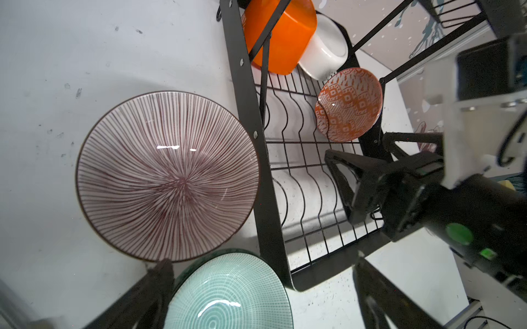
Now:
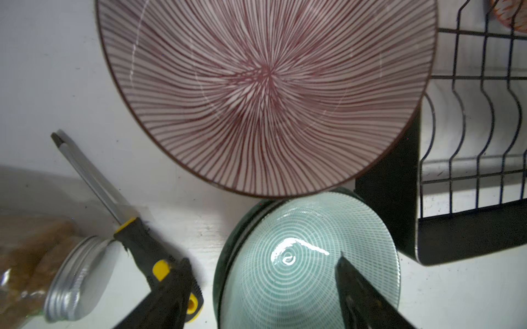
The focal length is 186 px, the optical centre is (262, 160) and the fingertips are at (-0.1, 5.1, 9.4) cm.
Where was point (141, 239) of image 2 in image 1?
out of view
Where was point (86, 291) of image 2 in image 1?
out of view
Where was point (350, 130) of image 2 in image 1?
[232, 212]
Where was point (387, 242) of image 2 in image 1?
[277, 282]
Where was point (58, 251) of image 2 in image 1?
out of view
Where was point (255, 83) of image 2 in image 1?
[175, 189]
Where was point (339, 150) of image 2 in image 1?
[225, 225]
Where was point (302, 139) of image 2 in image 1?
[208, 221]
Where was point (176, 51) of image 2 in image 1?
[120, 180]
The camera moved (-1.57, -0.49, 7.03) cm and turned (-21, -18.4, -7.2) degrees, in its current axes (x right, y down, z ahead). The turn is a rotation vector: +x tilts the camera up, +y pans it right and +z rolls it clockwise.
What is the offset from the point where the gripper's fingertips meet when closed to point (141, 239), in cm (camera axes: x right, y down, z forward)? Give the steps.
Same point in image 1: out of view, so can't triangulate
Estimated depth ≈ 13.3 cm
Right of the camera ≈ -8.7 cm
Down from the camera ≈ 5.3 cm
Offset = (right, down, depth) − fingertips = (-8.7, 5.3, 13.3) − (-0.1, 5.1, 9.4) = (-8.6, 0.2, 3.9) cm
Between the fingers? no
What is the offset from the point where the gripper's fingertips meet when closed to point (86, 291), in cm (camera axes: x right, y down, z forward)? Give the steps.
Same point in image 1: out of view, so can't triangulate
Estimated depth ≈ 10.6 cm
Right of the camera ≈ -10.1 cm
Down from the camera ≈ 7.0 cm
Offset = (right, down, depth) − fingertips = (-10.1, 7.0, 10.6) − (-0.1, 5.1, 9.4) = (-10.0, 1.9, 1.2) cm
Between the fingers? no
